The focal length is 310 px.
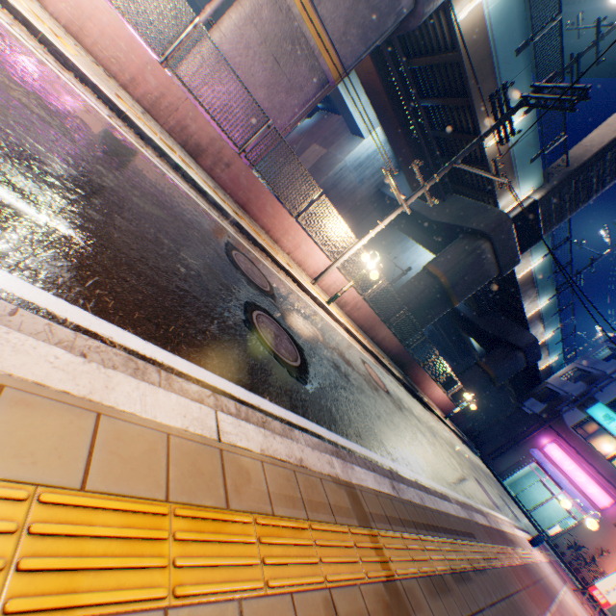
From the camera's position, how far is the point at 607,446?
2292cm

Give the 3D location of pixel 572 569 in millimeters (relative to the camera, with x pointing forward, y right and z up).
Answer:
(20188, 17317, -17128)

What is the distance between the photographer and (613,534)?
20.4 meters

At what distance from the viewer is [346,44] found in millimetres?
9203

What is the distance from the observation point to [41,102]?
3.56 meters

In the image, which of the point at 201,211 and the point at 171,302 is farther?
the point at 201,211

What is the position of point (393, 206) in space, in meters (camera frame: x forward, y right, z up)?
(22.86, 6.32, 7.54)

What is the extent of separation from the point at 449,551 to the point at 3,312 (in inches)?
190

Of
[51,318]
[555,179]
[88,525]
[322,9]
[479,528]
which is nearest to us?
[88,525]

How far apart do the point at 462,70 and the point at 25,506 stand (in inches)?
619

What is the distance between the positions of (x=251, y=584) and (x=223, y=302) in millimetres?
2948

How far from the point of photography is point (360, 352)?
10.8 m

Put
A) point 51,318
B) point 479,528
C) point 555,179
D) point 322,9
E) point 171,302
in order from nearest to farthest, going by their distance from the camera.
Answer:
point 51,318, point 171,302, point 479,528, point 322,9, point 555,179

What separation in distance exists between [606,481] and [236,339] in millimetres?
30729

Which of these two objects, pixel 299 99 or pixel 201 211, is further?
pixel 299 99

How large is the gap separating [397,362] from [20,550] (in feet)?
56.9

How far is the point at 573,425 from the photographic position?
79.5 feet

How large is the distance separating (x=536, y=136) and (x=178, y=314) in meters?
18.1

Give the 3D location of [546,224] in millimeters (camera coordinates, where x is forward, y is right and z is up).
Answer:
(16922, 13088, 4574)

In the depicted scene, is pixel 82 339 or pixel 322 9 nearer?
pixel 82 339

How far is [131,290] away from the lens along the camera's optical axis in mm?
2484

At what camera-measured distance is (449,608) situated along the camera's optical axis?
105 inches

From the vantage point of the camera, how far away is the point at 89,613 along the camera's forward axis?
2.89 ft
